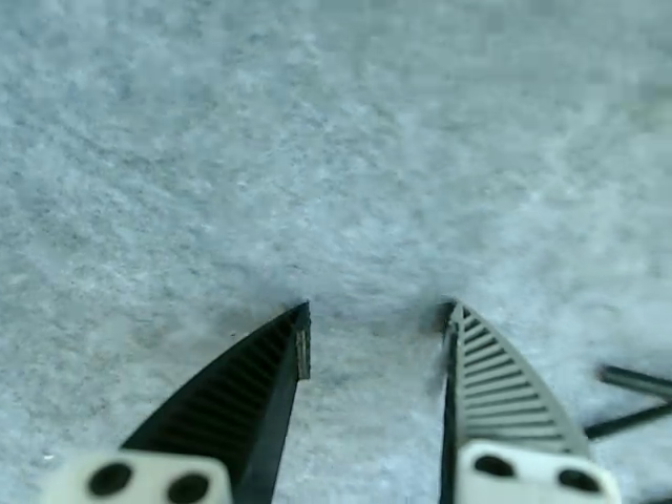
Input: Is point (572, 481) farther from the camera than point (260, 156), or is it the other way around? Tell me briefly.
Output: It would be point (260, 156).
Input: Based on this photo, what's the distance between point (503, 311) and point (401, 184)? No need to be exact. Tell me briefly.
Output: Estimated: 6 centimetres.
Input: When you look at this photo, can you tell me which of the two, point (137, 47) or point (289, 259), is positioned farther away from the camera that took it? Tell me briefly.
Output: Point (289, 259) is further away.
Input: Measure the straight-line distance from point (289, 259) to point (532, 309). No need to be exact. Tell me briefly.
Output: Close to 8 centimetres.
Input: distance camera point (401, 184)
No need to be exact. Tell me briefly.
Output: Depth: 15 centimetres.
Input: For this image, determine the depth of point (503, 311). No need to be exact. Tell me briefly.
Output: 16 centimetres, roughly.
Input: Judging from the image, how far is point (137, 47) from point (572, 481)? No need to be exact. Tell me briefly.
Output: Close to 14 centimetres.
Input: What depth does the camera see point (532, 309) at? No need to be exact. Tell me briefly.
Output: Around 16 centimetres.
